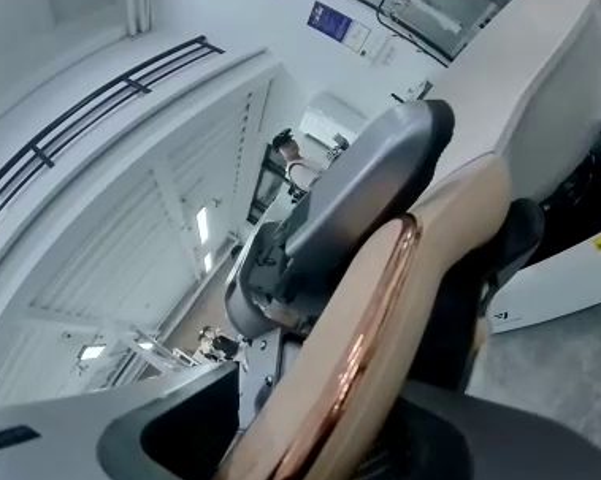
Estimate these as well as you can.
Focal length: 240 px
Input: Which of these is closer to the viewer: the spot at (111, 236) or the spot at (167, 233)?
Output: spot at (111, 236)
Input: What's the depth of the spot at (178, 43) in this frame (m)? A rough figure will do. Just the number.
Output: 2.4
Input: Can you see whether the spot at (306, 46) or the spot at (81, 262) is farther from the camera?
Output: spot at (306, 46)
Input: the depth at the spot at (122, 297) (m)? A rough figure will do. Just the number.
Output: 2.9
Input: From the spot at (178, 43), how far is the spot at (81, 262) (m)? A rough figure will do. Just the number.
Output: 2.9
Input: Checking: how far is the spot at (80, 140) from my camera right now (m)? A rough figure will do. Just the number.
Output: 1.6
